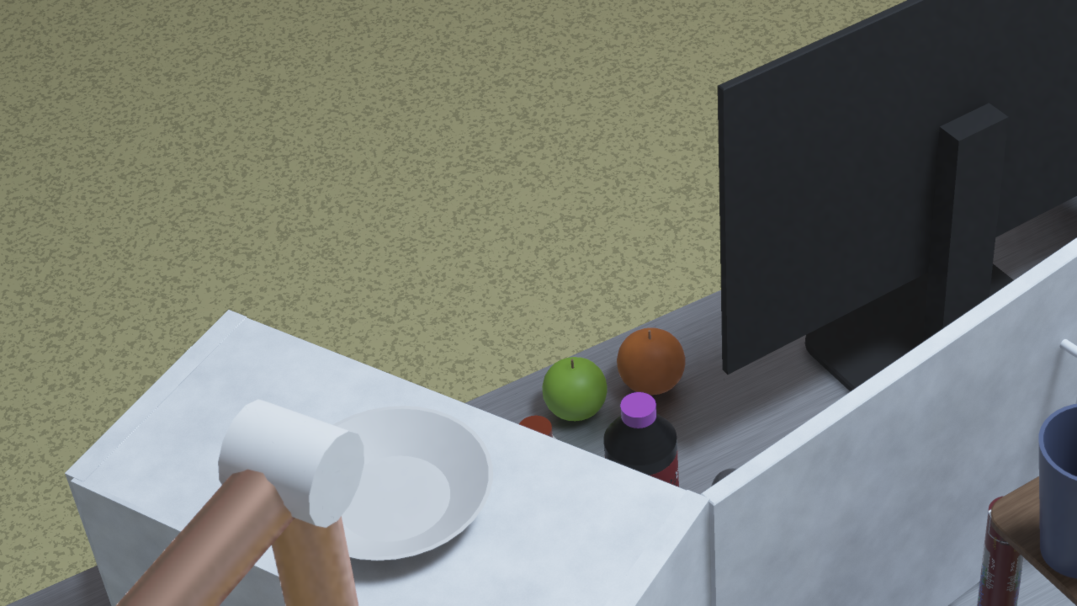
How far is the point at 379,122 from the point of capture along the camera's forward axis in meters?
3.78

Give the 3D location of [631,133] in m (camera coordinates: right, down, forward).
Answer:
(0.173, -0.315, 3.697)

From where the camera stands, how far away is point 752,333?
1.73 meters

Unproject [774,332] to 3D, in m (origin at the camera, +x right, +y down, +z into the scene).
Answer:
(0.207, 0.025, 1.746)

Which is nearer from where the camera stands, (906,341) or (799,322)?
(799,322)

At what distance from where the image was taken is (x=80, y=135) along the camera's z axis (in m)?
3.82

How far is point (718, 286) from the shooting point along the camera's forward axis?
3.37 m

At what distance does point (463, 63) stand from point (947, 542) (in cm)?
243.1

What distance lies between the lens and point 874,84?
1628 mm

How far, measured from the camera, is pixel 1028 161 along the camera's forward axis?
180.8 cm

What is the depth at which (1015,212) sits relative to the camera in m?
1.84

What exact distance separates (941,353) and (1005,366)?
100 millimetres

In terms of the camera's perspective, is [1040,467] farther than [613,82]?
No

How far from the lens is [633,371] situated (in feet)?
6.08

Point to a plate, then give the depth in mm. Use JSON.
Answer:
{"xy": [414, 481], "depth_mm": 1375}

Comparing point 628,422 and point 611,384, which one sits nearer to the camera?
point 628,422

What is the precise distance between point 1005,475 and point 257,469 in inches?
30.75

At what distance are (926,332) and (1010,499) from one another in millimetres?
478
